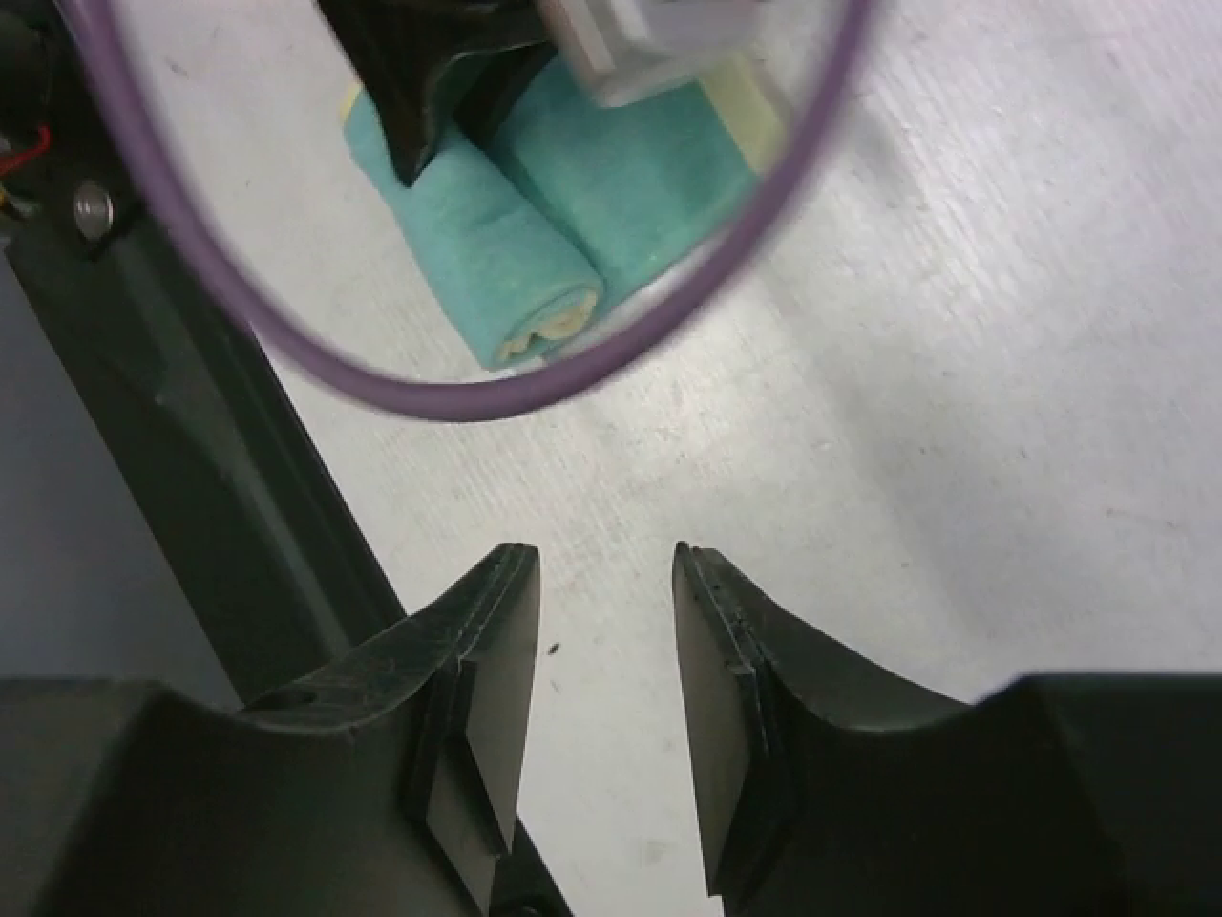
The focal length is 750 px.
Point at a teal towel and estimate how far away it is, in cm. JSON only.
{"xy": [531, 234], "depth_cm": 28.4}
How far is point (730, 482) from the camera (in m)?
0.303
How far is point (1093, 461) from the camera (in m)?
0.255
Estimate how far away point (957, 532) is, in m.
0.274
